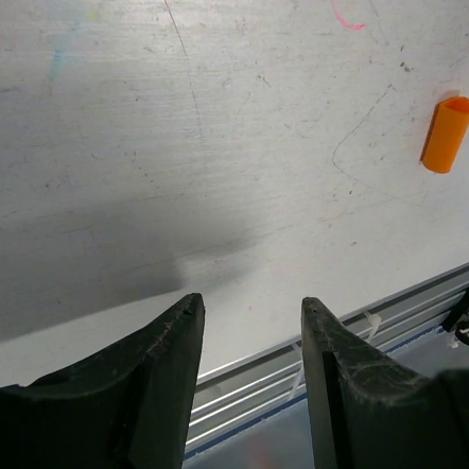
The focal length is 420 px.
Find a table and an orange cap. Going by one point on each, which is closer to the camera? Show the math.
Table: pixel (148, 127), depth ≈ 10.5 cm
Orange cap: pixel (449, 134), depth ≈ 16.6 cm
Depths: 10.5 < 16.6
Answer: table
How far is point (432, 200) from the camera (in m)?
0.22
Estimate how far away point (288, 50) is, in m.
0.11
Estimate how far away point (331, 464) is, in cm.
9.4
